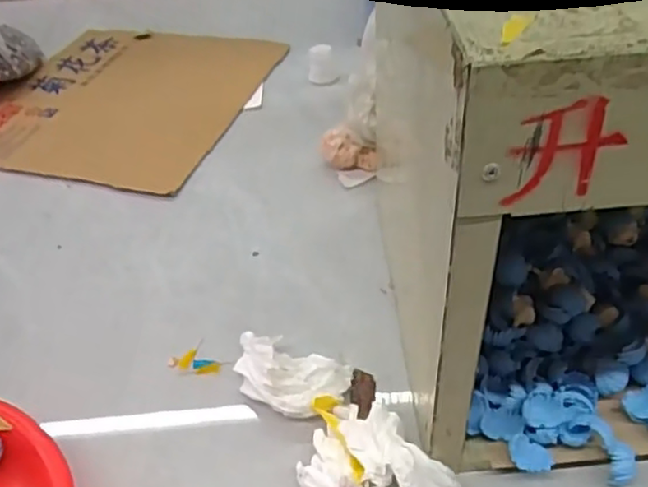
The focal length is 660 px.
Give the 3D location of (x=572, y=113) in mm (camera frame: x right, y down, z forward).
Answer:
(94, -49, 249)

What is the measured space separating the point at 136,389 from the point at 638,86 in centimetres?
37.8

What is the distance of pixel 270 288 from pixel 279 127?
249 mm

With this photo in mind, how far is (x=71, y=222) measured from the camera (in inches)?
24.72

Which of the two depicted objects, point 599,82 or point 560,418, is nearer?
point 599,82

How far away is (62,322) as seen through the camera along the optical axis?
1.750 feet

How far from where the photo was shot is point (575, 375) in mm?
433

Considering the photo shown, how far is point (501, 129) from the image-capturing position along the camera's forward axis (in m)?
0.252

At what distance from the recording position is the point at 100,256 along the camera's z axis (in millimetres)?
588

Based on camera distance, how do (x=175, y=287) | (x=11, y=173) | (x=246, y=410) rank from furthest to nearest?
(x=11, y=173) → (x=175, y=287) → (x=246, y=410)

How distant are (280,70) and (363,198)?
279 mm

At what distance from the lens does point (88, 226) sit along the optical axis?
2.036 feet

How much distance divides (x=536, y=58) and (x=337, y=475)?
0.886 feet

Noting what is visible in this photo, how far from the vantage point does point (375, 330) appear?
0.512 metres

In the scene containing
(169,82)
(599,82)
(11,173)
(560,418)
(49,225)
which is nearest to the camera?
(599,82)

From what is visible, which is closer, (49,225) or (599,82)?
(599,82)

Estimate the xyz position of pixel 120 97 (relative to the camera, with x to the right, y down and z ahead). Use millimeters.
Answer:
(-246, -176, 798)

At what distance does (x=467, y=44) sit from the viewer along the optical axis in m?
0.245

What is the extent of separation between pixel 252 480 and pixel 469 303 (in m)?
0.196

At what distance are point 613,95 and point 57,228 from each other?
20.62 inches

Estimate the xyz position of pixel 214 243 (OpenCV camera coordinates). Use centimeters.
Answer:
(-9.8, 0.0, 58.9)

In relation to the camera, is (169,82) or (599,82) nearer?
(599,82)

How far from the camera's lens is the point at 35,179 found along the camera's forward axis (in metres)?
0.677
